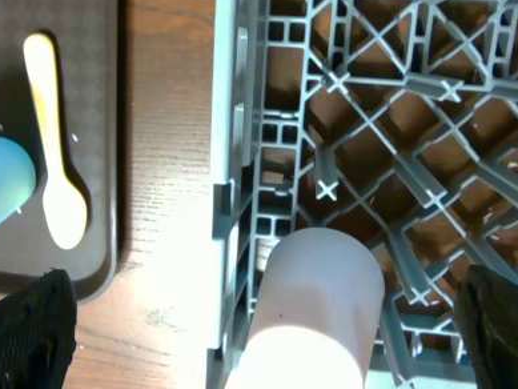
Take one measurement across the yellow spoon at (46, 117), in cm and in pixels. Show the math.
True size ≈ 16.1 cm
Edges: (30, 36), (73, 247)
Size in pixels = √((73 - 30)² + (247 - 36)²) = 215 px
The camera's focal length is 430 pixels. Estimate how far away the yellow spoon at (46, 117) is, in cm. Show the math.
Depth = focal length × true size / size in pixels = 430 × 16.1 / 215 = 32.2 cm
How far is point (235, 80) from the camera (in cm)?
21.6
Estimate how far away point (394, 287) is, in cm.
31.2
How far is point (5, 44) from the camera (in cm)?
31.6
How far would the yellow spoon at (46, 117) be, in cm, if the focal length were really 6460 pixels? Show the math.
Depth = focal length × true size / size in pixels = 6460 × 16.1 / 215 = 483.7 cm
